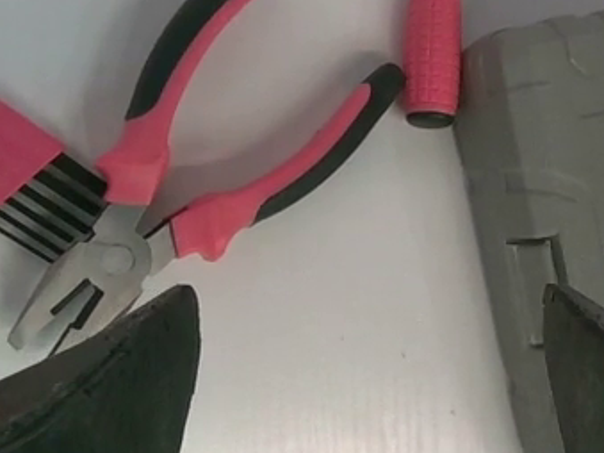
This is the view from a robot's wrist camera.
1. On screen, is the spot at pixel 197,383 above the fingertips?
No
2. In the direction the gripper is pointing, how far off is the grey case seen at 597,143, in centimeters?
Roughly 10.7 centimeters
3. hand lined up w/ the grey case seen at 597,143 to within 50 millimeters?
No
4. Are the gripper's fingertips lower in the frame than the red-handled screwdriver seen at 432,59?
Yes
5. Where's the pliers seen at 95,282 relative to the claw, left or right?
Left
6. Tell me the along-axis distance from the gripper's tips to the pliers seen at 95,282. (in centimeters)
Roughly 3.9 centimeters
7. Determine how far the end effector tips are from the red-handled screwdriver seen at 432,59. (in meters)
Roughly 0.134 meters
